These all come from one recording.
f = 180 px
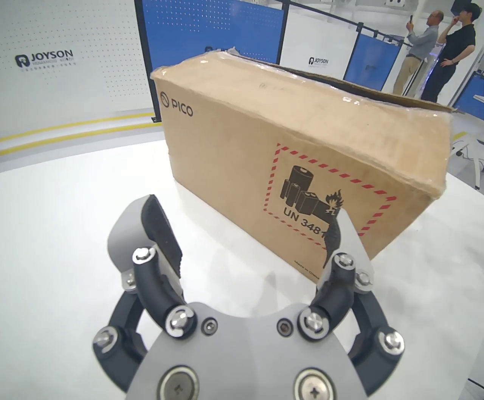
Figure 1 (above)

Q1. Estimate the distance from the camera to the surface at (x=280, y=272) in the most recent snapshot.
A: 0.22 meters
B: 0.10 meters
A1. A

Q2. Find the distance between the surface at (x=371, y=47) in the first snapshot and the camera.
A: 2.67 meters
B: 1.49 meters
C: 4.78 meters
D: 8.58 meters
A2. A

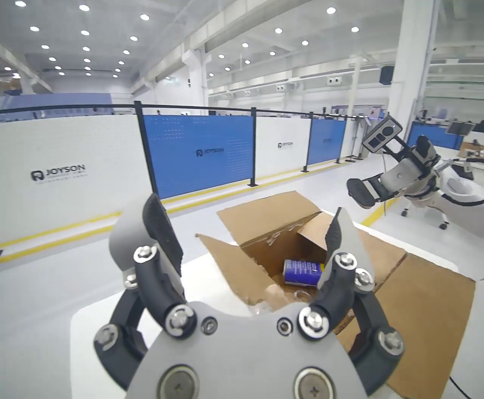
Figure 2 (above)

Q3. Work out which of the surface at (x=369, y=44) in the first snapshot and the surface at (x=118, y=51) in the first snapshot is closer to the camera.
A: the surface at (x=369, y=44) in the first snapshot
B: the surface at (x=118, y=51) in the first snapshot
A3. B

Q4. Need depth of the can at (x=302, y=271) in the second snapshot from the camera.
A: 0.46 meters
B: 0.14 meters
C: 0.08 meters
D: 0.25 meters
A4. A

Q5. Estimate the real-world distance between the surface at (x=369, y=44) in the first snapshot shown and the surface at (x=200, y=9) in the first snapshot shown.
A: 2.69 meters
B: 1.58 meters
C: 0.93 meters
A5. A

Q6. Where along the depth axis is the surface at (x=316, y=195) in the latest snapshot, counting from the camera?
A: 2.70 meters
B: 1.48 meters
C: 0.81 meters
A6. A

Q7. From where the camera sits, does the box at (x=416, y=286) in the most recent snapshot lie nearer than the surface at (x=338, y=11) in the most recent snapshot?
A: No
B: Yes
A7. B

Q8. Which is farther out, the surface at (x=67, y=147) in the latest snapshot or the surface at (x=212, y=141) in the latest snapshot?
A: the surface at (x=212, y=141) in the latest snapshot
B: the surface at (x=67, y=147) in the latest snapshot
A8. A

